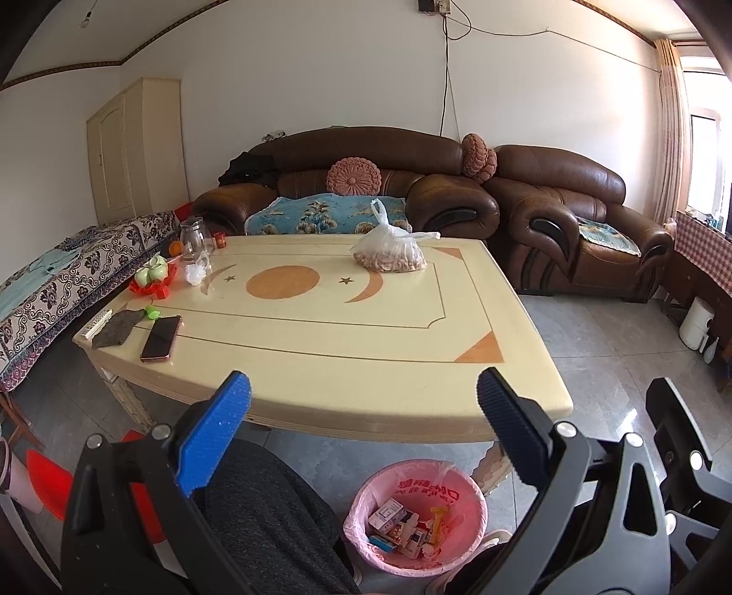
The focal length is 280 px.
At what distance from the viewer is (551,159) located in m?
1.610

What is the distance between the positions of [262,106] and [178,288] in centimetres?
200.4

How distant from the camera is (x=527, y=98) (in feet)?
5.177

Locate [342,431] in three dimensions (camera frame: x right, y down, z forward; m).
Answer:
(-0.039, 0.223, 0.419)

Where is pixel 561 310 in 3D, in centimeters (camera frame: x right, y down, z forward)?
(115.2, 9.5, 137.6)

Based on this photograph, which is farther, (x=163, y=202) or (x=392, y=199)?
(x=163, y=202)

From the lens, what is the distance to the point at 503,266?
1525 mm

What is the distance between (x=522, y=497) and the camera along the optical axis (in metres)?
0.573

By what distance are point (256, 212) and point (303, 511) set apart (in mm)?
1699

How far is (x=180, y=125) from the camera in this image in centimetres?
205.0

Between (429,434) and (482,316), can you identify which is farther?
(482,316)

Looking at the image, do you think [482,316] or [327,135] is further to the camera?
[327,135]

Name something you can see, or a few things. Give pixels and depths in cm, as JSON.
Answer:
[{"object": "pink bin", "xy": [414, 515], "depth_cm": 53.2}, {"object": "desk", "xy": [412, 357], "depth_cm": 49.7}]

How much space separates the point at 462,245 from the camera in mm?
968

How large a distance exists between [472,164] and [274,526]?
82.78 inches

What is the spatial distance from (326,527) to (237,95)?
286.5 cm

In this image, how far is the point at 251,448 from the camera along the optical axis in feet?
1.088

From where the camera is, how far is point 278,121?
6.491 feet
